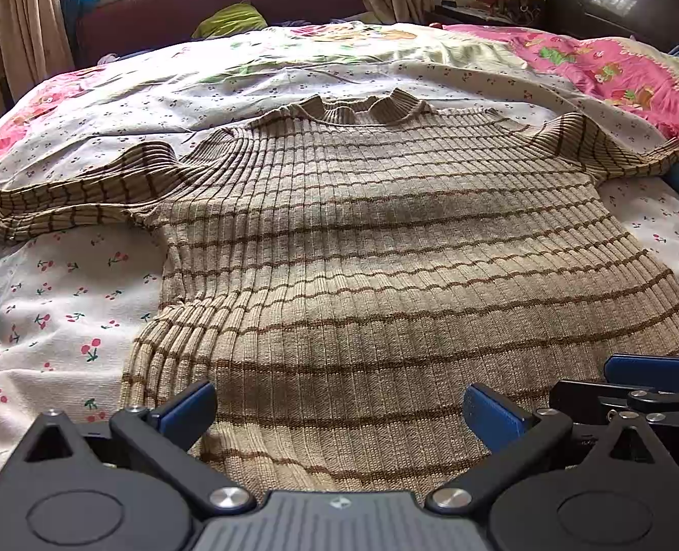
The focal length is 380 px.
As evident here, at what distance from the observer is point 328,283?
0.228 metres

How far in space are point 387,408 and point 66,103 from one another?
0.844 m

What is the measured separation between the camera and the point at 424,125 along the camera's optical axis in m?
0.402

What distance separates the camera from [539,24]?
1.113m

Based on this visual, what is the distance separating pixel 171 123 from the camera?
1.450 ft

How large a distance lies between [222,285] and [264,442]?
0.130 metres

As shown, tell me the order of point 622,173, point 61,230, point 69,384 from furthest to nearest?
point 622,173
point 61,230
point 69,384

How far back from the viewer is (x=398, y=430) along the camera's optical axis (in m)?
0.159

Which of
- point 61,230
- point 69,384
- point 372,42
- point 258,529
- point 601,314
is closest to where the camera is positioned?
point 258,529

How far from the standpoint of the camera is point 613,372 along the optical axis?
15.1 centimetres

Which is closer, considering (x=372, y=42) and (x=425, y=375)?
(x=425, y=375)

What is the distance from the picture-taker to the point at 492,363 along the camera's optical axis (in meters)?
0.174

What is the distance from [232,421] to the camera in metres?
0.154

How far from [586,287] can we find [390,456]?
16.5 centimetres

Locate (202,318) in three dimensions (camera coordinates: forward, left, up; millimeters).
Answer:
(197, 74, -23)

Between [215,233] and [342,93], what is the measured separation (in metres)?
0.336

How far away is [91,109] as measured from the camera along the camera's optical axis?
49.4 centimetres

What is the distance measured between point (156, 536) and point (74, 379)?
0.143 m

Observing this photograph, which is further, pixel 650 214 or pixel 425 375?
pixel 650 214

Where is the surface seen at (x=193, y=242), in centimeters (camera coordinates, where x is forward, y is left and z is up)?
(27.2, 11.0, 2.6)

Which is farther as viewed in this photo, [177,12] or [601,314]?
[177,12]

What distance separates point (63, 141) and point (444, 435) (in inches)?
23.46

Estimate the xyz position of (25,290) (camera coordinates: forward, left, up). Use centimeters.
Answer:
(23.7, 26.3, -0.8)
